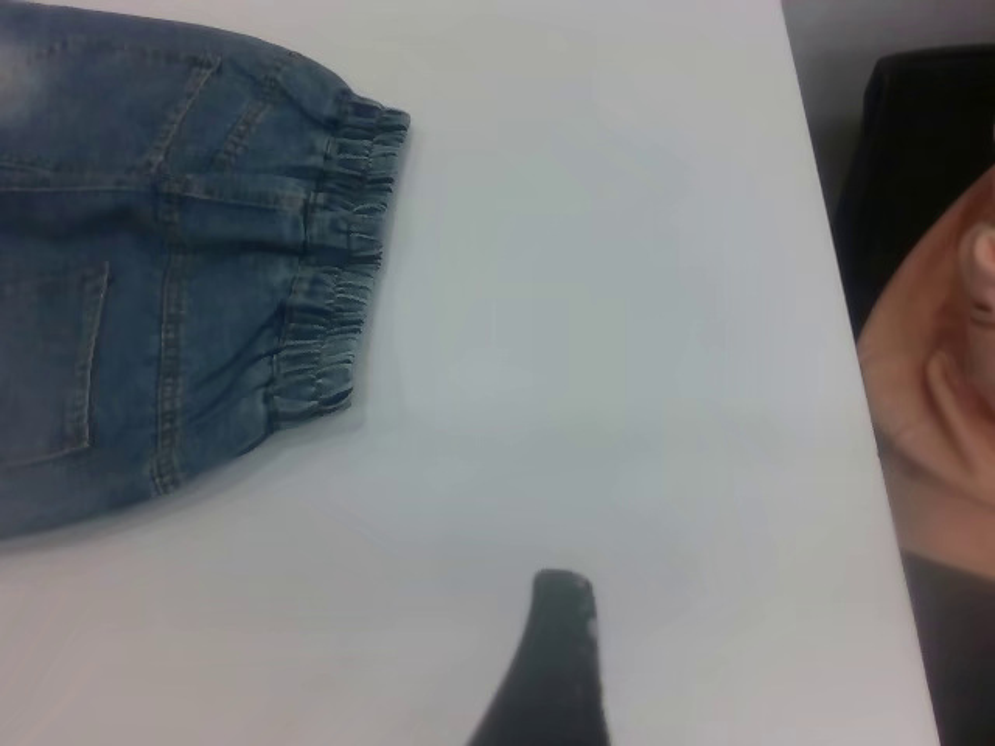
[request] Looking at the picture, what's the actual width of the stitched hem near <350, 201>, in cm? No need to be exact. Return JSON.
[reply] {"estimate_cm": 4}
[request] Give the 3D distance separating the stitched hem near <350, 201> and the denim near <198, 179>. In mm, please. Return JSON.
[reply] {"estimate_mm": 84}
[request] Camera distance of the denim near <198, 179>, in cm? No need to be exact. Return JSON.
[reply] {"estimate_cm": 53}
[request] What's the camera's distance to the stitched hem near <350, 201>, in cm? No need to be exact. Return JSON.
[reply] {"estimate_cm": 53}
